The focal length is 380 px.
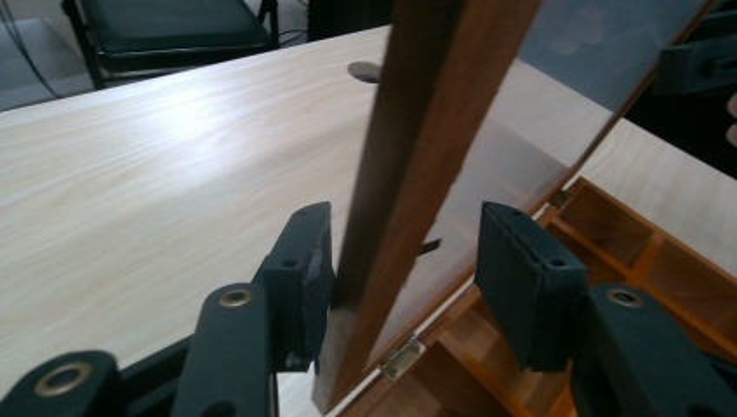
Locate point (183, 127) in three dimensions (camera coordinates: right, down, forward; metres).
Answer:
(-0.157, -0.069, 0.318)

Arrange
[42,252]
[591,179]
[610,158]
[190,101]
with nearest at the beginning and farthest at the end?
1. [42,252]
2. [190,101]
3. [591,179]
4. [610,158]

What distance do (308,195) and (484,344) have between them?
0.541ft

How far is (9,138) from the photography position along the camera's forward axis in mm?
275

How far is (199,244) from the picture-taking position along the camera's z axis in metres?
0.248

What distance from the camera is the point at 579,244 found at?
0.246 m

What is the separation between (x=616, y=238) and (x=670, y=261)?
0.116 ft

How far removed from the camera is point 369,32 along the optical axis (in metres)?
0.519

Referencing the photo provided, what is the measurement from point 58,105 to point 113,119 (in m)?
0.046

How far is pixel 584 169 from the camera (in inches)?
15.67

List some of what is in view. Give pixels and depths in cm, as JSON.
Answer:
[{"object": "hinge", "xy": [402, 358], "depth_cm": 17.2}]

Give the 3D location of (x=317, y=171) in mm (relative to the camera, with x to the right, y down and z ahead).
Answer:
(-43, -32, 316)

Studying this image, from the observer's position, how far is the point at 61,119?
0.977ft

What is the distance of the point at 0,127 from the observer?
0.280 meters

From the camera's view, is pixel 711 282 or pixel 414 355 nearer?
pixel 414 355

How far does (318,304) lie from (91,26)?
3.435 ft

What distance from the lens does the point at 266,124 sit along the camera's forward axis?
343 millimetres

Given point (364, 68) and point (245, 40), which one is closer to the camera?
point (364, 68)
